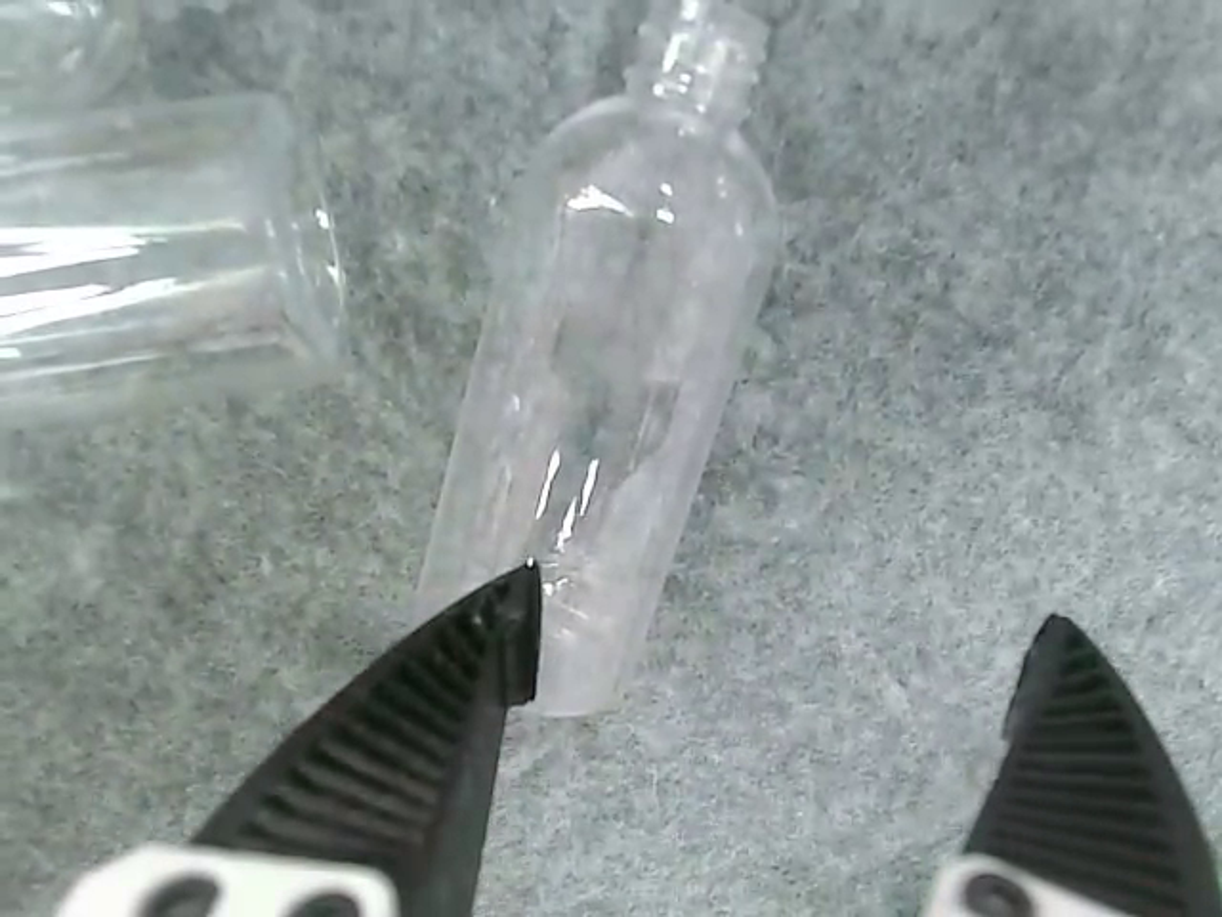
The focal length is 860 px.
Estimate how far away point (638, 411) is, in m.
0.170
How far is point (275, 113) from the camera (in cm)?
14.4
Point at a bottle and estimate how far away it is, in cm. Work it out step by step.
Pixel: (634, 256)
Endpoints: (489, 308), (730, 390)
Apparent span = √((730 - 489)² + (390 - 308)²) = 255 px
True span ≈ 5.0 cm
Distance from the camera = focal length × true span / apparent span = 860 × 5.0 / 255 = 16.9 cm
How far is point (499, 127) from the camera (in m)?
0.150
